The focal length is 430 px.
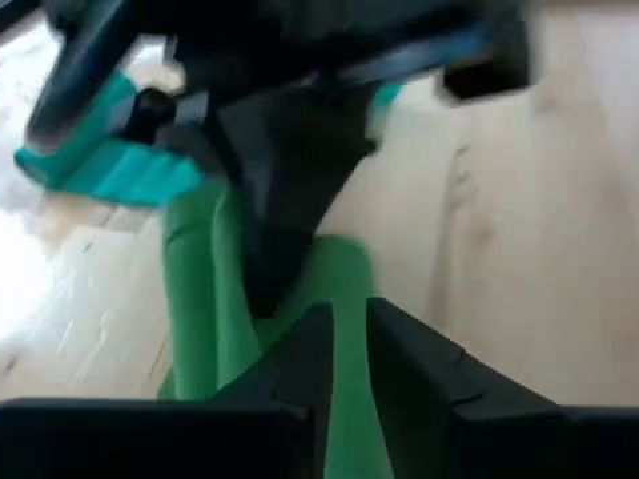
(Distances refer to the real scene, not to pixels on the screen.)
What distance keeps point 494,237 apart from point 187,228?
15.6 cm

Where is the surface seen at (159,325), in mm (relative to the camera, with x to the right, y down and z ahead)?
(-81, 43, 213)

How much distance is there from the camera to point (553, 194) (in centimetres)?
24.5

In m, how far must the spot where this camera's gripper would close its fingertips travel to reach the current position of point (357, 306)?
0.07

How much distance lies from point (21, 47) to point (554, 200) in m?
0.52

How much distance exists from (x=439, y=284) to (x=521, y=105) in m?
0.16

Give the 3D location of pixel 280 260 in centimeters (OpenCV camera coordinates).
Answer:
(-1.5, 0.8, 15.8)

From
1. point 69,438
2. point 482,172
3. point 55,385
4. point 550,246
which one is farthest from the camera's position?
point 482,172

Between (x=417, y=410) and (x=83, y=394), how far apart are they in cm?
18.2

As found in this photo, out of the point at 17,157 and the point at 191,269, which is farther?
the point at 17,157

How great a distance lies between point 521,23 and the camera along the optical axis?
0.11 metres

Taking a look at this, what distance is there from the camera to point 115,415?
3.4 centimetres

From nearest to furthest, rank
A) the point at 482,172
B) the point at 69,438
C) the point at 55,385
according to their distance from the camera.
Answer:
the point at 69,438
the point at 55,385
the point at 482,172

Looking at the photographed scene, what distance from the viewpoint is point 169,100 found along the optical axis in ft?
0.63

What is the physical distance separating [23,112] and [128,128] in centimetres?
25.3

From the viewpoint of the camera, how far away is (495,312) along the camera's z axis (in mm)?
202

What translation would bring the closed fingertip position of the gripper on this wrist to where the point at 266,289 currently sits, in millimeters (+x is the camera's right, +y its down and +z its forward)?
(-25, -2, 49)

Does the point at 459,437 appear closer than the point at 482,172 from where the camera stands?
Yes

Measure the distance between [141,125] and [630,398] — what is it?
232 mm

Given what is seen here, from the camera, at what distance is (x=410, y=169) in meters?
0.27

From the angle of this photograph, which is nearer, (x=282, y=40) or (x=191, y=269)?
(x=282, y=40)

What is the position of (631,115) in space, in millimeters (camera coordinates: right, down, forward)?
(199, -79, 281)

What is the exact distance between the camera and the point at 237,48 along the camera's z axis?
146 millimetres

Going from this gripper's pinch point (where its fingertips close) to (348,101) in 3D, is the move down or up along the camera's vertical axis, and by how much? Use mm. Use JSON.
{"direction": "up", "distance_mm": 66}

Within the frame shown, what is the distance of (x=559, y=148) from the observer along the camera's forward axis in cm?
26.8

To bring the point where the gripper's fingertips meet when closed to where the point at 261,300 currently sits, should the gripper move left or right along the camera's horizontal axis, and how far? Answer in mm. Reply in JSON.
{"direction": "left", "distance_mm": 27}

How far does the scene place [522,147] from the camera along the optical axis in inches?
10.73
